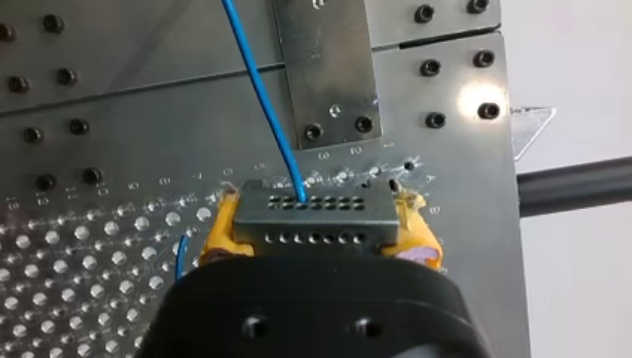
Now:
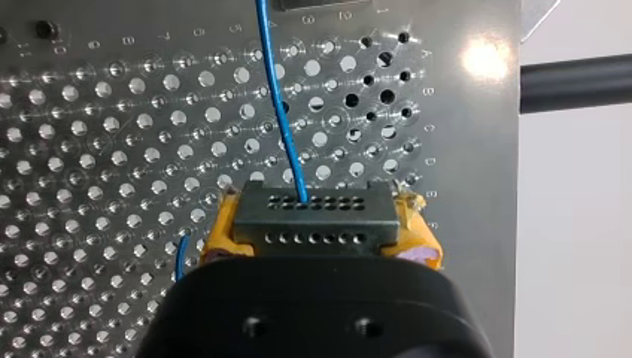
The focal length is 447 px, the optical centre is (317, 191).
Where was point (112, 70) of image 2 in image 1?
[150, 207]
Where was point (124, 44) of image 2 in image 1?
[161, 184]
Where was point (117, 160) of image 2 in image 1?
[152, 284]
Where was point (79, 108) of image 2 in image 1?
[120, 240]
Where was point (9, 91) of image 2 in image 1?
[57, 229]
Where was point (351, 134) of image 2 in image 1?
hidden
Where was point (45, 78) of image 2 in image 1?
[89, 216]
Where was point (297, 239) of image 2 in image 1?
moved
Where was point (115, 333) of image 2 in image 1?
out of view
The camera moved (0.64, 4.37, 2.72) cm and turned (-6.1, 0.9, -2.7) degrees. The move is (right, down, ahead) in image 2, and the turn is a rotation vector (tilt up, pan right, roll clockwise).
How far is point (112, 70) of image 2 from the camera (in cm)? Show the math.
In image 1: (150, 207)
Lens distortion: small
With the camera's turn undone = (150, 207) rotated by (6.1, -0.9, 2.7) degrees = (142, 151)
Parallax in y = 151 - 70 = 81 px
Pixels from centre = 151 - 191 = -40 px
Depth = (focal length * move down - pixels from centre * move ahead) / parallax = (447 * 4.37 - (-40) * 2.72) / 81 = (1953.39 - (-108.8)) / 81 = 2062.19 / 81 = 25.5 cm
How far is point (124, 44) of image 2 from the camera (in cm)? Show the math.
In image 1: (161, 184)
Lens distortion: small
With the camera's turn undone = (161, 184) rotated by (6.1, -0.9, 2.7) degrees = (153, 128)
Parallax in y = 128 - 44 = 84 px
Pixels from centre = 128 - 191 = -63 px
Depth = (focal length * move down - pixels from centre * move ahead) / parallax = (447 * 4.37 - (-63) * 2.72) / 84 = (1953.39 - (-171.36)) / 84 = 2124.75 / 84 = 25.3 cm
